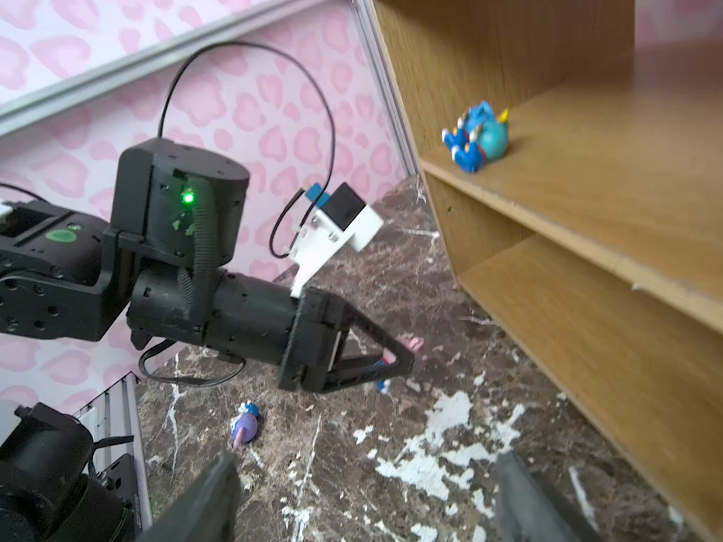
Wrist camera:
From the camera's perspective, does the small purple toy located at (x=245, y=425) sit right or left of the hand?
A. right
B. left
B

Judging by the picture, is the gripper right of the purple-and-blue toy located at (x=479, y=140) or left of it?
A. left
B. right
A

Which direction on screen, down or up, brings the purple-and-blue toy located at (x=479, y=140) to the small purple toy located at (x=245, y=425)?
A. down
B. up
A

